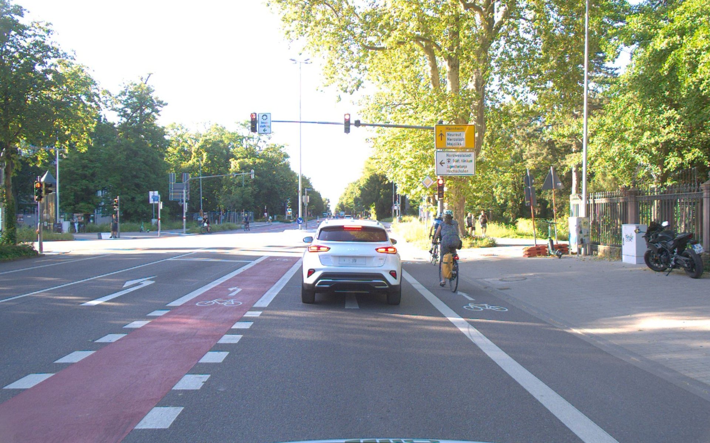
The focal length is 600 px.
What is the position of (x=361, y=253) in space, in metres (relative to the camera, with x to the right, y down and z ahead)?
(0.01, 0.58, 10.24)

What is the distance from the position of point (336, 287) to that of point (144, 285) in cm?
534

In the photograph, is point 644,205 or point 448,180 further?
point 448,180

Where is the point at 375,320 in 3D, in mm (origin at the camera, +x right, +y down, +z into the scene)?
(223, 1494, 9128)

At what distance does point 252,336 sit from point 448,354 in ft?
8.47

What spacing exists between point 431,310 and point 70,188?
60.1 meters

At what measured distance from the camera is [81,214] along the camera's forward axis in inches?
2421

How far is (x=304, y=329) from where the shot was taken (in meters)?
8.33

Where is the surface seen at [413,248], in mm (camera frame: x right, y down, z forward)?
(2620, 1435, 29591)

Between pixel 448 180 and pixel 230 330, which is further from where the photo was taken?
pixel 448 180

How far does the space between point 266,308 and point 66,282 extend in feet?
20.7

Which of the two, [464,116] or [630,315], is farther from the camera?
[464,116]

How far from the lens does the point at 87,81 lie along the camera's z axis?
2519cm

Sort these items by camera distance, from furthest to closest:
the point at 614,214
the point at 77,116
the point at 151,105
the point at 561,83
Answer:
the point at 151,105 > the point at 561,83 > the point at 77,116 > the point at 614,214

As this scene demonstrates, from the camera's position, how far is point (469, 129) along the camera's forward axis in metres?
26.6

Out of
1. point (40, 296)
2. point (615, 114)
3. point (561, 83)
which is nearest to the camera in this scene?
point (40, 296)

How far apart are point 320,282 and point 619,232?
12171 millimetres

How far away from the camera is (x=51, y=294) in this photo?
11669 mm

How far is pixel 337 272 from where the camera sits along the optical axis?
1025 cm

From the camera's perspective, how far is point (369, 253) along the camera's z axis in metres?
10.3

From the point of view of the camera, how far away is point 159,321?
8.88 meters

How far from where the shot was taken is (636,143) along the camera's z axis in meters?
19.5

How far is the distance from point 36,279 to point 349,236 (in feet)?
30.2
